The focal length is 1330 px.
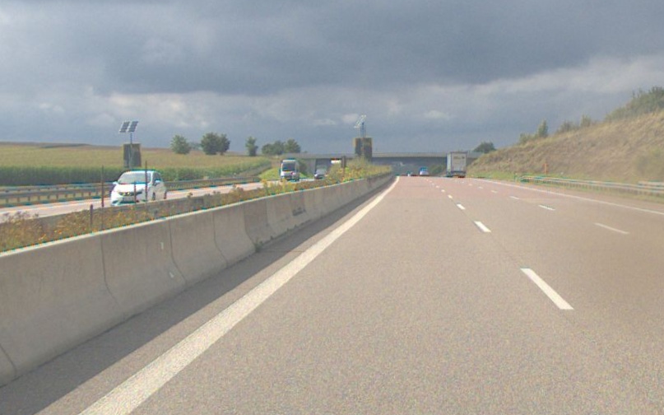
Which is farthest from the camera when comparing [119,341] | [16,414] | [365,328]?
[365,328]

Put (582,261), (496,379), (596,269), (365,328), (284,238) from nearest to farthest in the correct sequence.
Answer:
(496,379), (365,328), (596,269), (582,261), (284,238)

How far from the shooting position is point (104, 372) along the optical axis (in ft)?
33.1

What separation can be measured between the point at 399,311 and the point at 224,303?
2.04m

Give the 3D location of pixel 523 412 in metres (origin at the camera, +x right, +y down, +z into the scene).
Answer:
(1.22, 1.24, 8.41)

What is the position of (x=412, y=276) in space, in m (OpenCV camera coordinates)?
(1.15, 0.94, 19.01)

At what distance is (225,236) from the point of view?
21079 millimetres

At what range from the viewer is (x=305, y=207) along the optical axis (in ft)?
116

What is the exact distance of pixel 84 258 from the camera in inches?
487

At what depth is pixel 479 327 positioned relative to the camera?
12974mm

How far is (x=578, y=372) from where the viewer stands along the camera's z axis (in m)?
10.1

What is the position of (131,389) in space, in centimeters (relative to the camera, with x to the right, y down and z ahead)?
(-135, 118, 928)

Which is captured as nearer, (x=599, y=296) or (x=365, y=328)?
(x=365, y=328)

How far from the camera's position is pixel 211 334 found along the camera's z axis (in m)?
12.3

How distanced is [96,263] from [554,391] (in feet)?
17.0

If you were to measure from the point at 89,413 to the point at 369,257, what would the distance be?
14676 millimetres

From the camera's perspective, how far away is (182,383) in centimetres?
963

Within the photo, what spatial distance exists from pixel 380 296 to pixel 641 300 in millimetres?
3128

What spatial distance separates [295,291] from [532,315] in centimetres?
365

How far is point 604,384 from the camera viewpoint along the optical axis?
31.3 feet

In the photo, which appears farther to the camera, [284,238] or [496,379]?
[284,238]

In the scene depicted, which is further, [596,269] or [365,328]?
[596,269]

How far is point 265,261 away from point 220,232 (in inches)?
54.9
